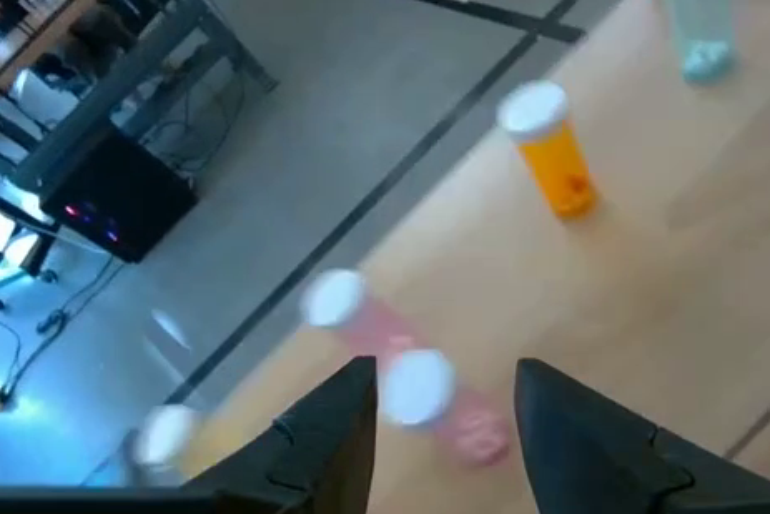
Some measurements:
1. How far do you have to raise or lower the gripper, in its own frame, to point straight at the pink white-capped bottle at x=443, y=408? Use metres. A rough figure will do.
0.04 metres down.
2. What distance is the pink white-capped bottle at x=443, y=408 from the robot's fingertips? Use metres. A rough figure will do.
~0.06 metres.
